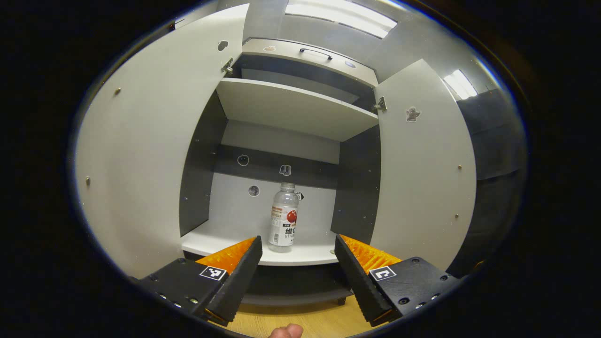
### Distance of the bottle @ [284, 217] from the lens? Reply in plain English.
The bottle @ [284, 217] sits about 32.3 centimetres away.

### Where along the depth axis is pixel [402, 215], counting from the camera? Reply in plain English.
The depth is 26.4 centimetres.

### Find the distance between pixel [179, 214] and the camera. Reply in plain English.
The camera is 23.3 centimetres from pixel [179, 214].

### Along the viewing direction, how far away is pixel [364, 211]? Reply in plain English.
Roughly 40.6 centimetres.

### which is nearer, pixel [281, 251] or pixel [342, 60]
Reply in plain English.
Pixel [281, 251], I think.

